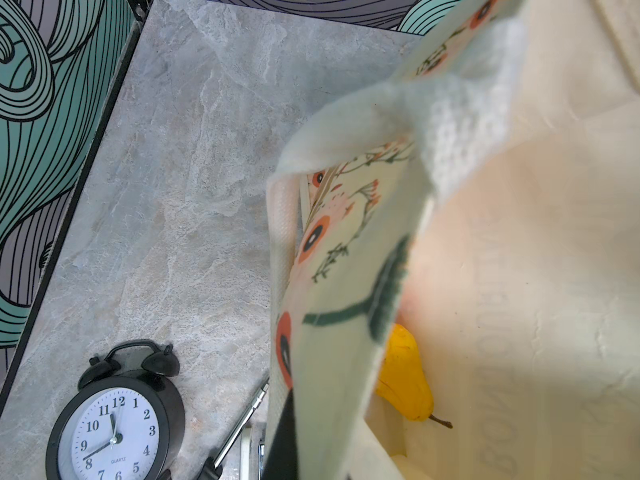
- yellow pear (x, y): (402, 382)
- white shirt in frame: No
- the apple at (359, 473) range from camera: No apple in this image
